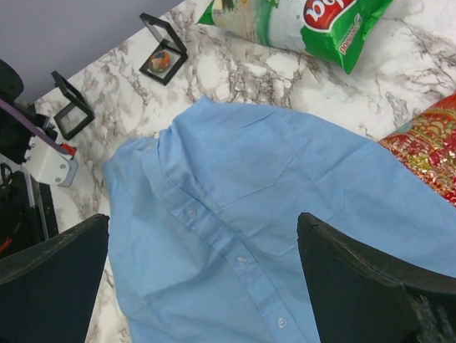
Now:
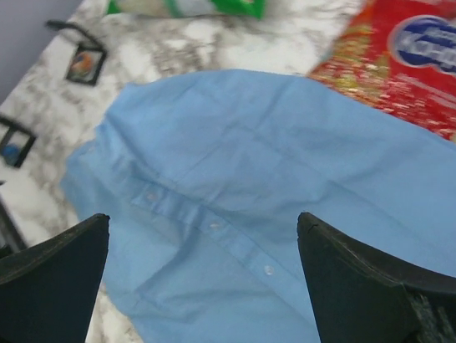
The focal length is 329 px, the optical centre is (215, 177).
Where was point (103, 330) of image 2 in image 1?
[98, 321]
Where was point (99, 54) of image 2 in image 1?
[178, 57]
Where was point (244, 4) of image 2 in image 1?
[336, 53]
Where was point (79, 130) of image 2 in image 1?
[137, 122]
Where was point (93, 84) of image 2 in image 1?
[165, 82]
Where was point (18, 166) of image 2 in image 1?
[70, 137]
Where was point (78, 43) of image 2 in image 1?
[160, 41]
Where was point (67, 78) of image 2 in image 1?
[141, 69]
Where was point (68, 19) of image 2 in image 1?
[160, 16]
